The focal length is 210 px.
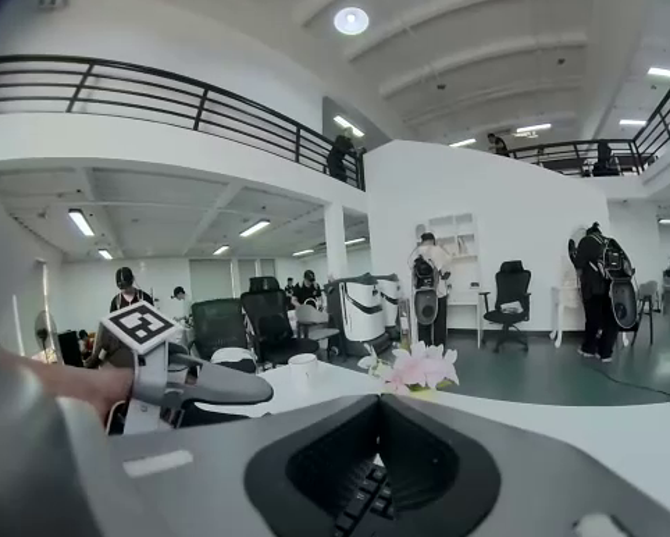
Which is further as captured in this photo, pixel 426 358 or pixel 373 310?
pixel 373 310

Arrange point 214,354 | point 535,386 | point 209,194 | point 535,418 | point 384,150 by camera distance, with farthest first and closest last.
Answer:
point 384,150, point 209,194, point 214,354, point 535,386, point 535,418

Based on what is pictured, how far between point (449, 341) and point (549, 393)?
1.478m

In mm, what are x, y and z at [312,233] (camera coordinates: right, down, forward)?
(-525, -801, 4823)

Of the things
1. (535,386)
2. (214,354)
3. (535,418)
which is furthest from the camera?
(214,354)

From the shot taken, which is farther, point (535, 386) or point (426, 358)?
point (535, 386)

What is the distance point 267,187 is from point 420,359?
2.639m

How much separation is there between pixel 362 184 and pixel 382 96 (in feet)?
8.753

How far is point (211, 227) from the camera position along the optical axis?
3952 mm

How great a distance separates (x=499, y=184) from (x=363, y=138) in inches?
146.11

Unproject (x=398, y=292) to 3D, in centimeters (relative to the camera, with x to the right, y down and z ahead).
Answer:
(92.0, 35.1, 295.5)

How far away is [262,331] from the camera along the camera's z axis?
6.270ft

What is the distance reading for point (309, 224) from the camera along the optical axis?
14.303 feet

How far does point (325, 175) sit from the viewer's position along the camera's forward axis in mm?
3018

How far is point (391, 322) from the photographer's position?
2749mm

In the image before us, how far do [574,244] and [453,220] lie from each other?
5.242 feet

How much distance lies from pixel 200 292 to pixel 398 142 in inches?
215.42

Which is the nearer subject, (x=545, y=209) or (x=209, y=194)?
(x=545, y=209)

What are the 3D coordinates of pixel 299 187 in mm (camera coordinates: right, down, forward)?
(-475, -1047, 2705)

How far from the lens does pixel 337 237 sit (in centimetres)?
308.7

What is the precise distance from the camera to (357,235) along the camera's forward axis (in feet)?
17.196

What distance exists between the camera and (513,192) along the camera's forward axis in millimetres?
2011

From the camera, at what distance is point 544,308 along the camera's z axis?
173.5cm
